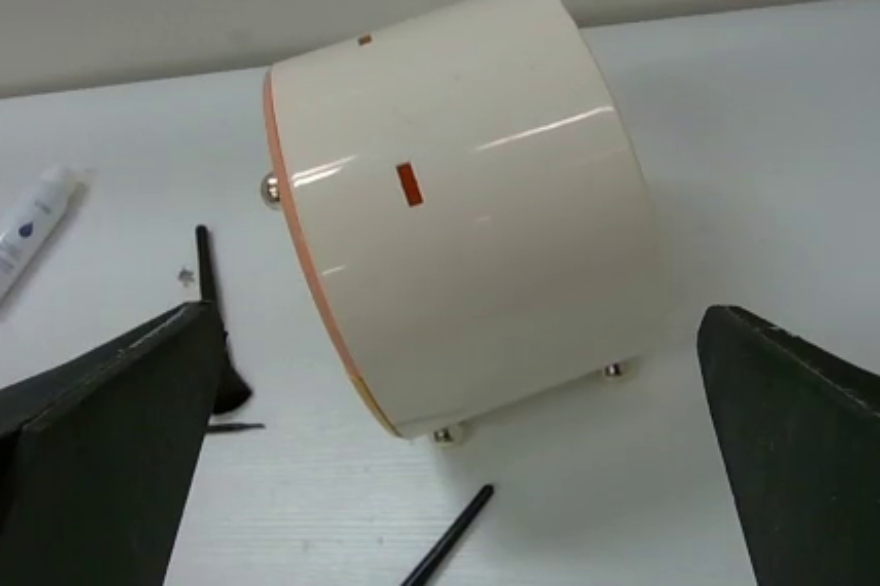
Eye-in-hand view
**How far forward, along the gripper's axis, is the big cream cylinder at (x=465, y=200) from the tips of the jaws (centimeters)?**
17.4 cm.

